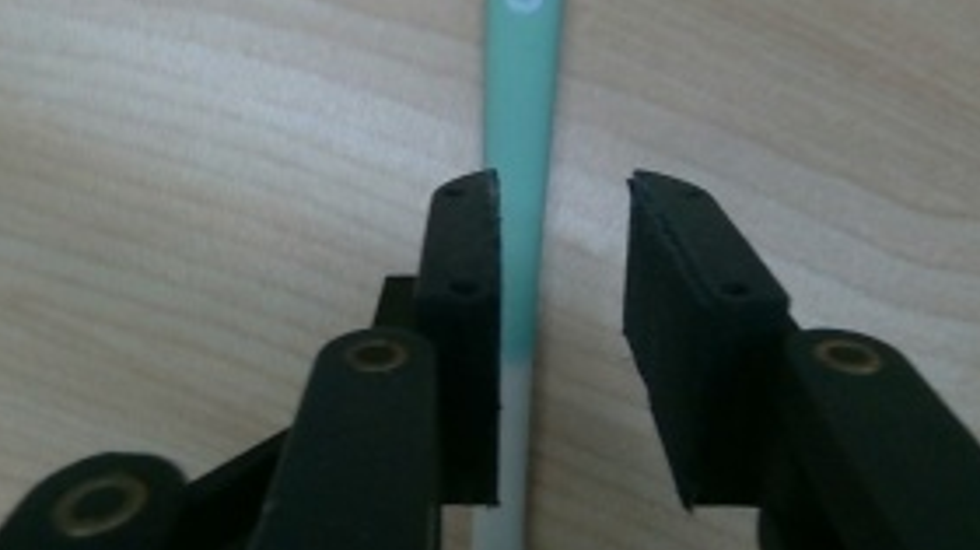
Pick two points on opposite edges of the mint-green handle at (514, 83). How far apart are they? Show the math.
Real span ≈ 1.2 cm
Edges: (488, 83), (555, 84)
Span in pixels = √((555 − 488)² + (84 − 83)²) = 67 px
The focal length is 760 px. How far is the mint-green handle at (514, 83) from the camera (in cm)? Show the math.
Depth = focal length × real span ÷ span in pixels = 760 × 1.2 ÷ 67 = 13.6 cm
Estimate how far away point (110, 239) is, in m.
0.140
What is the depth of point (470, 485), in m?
0.080
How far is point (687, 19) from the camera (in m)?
0.147
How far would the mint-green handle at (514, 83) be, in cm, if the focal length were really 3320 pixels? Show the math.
Depth = focal length × real span ÷ span in pixels = 3320 × 1.2 ÷ 67 = 59.5 cm
